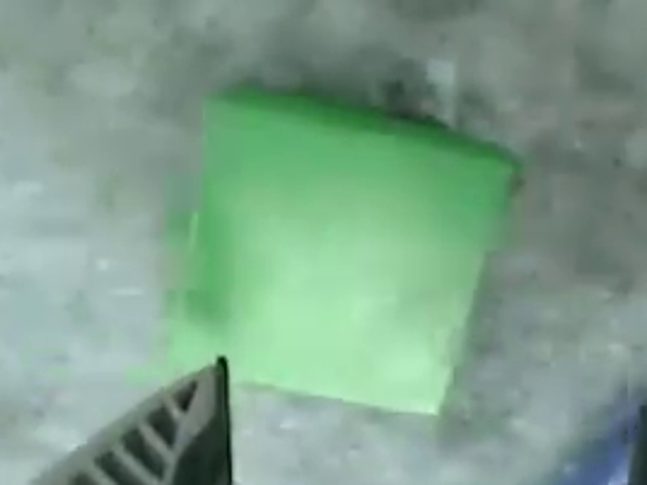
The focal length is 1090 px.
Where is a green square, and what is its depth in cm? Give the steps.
Location: (344, 232)
Opposite edges: (191, 220), (476, 284)
Apparent size = √((476 − 191)² + (284 − 220)²) = 292 px
True size ≈ 3.5 cm
Distance = focal length × true size ÷ apparent size = 1090 × 3.5 ÷ 292 = 13.1 cm
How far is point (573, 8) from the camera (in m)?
0.127
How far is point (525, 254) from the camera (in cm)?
14.0
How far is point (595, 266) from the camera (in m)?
0.141
